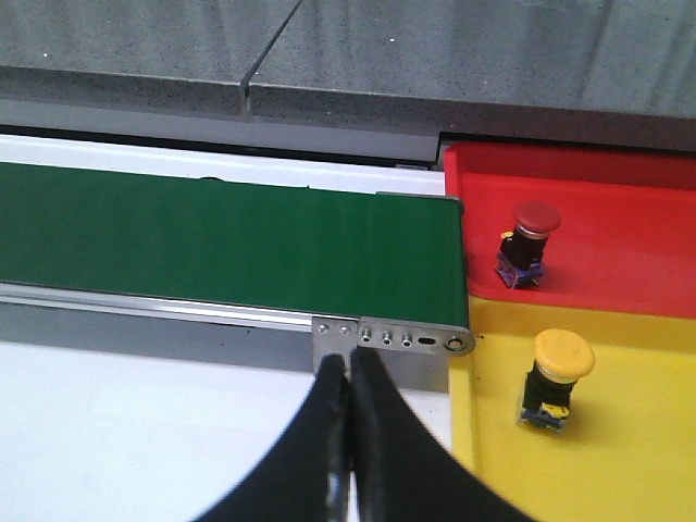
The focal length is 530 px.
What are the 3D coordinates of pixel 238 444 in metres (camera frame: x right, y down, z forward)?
(-0.074, 0.137, 0.376)

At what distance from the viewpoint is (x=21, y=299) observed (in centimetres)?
39.7

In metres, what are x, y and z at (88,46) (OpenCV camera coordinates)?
(-0.315, -0.249, 0.665)

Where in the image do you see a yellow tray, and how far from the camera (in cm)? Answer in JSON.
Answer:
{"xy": [631, 435], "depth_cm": 38.1}

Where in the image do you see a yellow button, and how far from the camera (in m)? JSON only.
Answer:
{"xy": [556, 377], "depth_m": 0.341}

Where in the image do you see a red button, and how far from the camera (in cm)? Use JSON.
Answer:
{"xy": [527, 244], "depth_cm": 45.3}

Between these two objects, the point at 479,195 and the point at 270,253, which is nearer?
the point at 270,253

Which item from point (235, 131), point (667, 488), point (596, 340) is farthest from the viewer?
point (235, 131)

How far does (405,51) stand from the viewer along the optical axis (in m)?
0.67

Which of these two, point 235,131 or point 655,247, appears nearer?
point 655,247

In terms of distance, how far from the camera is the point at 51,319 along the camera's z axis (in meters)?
0.46

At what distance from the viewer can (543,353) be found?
344 mm

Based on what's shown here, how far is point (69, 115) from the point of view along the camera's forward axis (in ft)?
2.17

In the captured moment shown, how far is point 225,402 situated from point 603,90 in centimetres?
50.8

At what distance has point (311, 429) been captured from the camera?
0.08 metres

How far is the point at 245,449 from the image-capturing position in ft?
1.23

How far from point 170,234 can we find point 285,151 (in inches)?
10.01

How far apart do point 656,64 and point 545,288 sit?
14.31 inches

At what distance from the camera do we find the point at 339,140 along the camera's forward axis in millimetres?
637

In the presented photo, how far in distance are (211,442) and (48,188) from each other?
0.28 m

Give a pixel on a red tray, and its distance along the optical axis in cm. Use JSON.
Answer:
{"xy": [609, 196], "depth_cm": 59.8}
